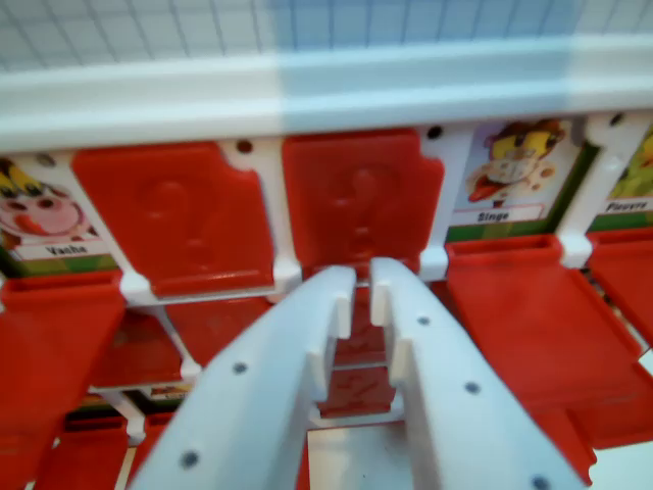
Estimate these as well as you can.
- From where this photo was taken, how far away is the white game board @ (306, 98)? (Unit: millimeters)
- 51 mm.
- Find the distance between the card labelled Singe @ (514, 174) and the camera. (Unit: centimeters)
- 7.2 cm.
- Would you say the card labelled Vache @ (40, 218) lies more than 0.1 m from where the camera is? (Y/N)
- N.
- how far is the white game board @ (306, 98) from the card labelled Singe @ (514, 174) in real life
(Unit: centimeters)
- 4.6 cm.
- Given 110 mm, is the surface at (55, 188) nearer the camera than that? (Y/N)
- Y.
